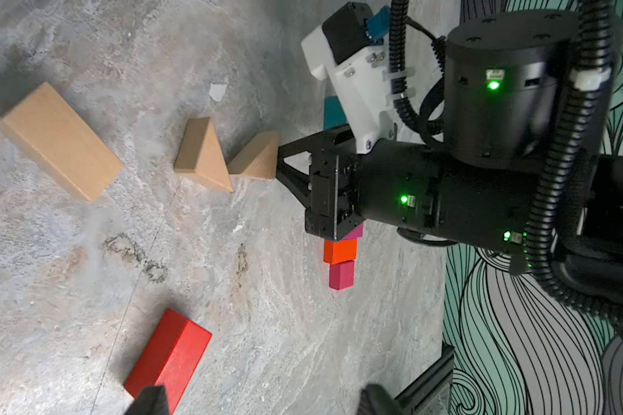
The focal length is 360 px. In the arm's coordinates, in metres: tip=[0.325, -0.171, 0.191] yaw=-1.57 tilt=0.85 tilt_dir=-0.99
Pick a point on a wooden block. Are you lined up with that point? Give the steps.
Wooden block: pixel (45, 126)
Spot straight below the gripper: (59, 273)
Gap right in the image ≈ -0.013 m
Gap up in the image ≈ 0.081 m
Image right, in the arm's axes = (cos(yaw), sin(yaw)) = (cos(-1.57), sin(-1.57)) = (0.001, -1.000)
Image up, in the arm's axes = (-sin(yaw), cos(yaw)) = (1.000, 0.001)
Move = gap right × image right + gap up × image up = -0.013 × (0.001, -1.000) + 0.081 × (1.000, 0.001) = (0.081, 0.013) m
New position = tip + move = (0.325, -0.171) + (0.081, 0.013) = (0.406, -0.158) m
Length of the move = √(0.081² + 0.013²) = 0.082 m
Lined up (within 0.02 m)? 0.082 ≥ 0.02, so no
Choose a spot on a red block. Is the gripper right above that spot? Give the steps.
Red block: pixel (178, 343)
Spot straight below the gripper: (59, 273)
Gap right in the image ≈ 0.068 m
Gap up in the image ≈ -0.054 m
Image right, in the arm's axes = (cos(yaw), sin(yaw)) = (cos(-1.57), sin(-1.57)) = (0.001, -1.000)
Image up, in the arm's axes = (-sin(yaw), cos(yaw)) = (1.000, 0.001)
Move = gap right × image right + gap up × image up = 0.068 × (0.001, -1.000) + (-0.054) × (1.000, 0.001) = (-0.054, -0.068) m
New position = tip + move = (0.325, -0.171) + (-0.054, -0.068) = (0.271, -0.239) m
Length of the move = √((-0.054)² + (-0.068)²) = 0.087 m
Lined up (within 0.02 m)? 0.087 ≥ 0.02, so no
